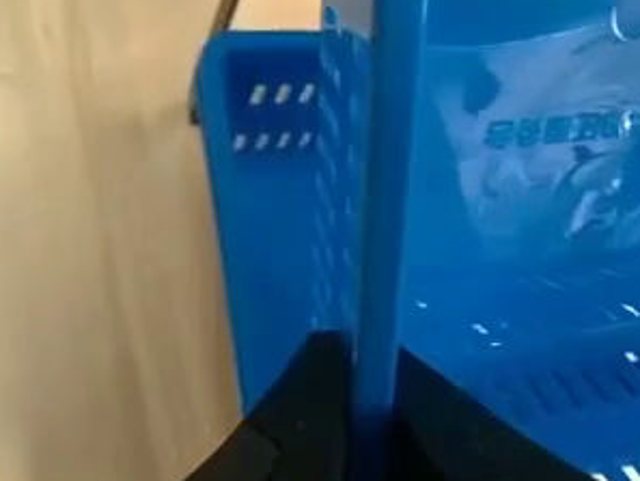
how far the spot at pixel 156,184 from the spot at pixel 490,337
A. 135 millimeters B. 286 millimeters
A

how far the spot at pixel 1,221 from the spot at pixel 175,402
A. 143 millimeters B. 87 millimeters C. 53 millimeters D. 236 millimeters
B

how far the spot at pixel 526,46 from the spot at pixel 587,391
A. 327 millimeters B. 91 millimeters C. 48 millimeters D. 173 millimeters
B

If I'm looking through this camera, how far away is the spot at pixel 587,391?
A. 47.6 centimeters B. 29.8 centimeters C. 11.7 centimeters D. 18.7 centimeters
D

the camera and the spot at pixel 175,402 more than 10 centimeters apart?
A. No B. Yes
B

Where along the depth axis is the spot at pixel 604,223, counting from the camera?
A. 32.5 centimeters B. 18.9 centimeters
B

